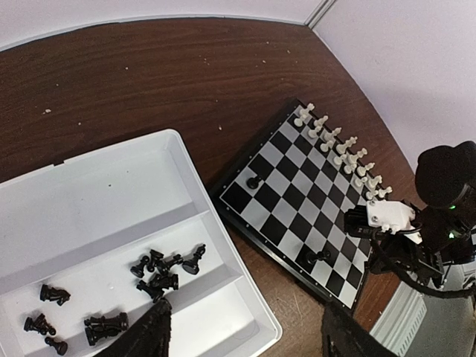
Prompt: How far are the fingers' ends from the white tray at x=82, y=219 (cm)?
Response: 22.6

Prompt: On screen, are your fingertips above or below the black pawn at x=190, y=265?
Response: below

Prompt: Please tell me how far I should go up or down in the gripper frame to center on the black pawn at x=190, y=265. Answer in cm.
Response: 9.5 down

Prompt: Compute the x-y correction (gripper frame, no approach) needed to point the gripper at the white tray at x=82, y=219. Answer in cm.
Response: 17.9 left, then 4.3 down

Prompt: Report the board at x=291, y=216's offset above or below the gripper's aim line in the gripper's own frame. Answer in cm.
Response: 9.1 down

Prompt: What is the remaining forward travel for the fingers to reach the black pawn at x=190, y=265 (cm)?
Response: 13.1

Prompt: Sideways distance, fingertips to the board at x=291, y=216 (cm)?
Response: 6.2 right

